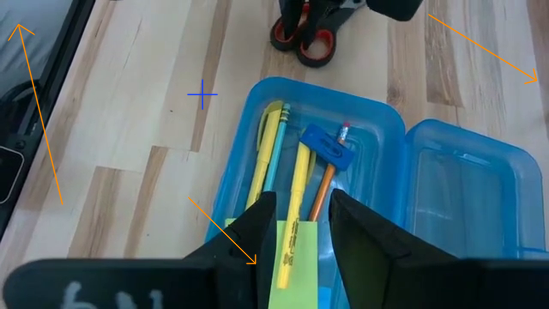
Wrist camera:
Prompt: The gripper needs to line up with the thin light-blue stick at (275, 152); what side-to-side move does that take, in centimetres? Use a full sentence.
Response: The lateral move that lines the hand up with the thin light-blue stick at (275, 152) is 1.1 centimeters to the left.

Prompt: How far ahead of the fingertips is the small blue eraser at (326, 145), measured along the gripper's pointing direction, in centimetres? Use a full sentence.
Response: The forward offset of the small blue eraser at (326, 145) from the gripper's fingertips along the gripper's axis is 14.4 centimeters.

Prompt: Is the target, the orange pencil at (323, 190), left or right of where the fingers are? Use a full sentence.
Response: In this image, the orange pencil at (323, 190) sits on the gripper's right.

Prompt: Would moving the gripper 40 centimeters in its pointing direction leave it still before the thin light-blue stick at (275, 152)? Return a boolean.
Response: False

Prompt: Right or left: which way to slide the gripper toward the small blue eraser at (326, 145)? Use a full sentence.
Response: With the gripper as reference, the small blue eraser at (326, 145) sits to the right.

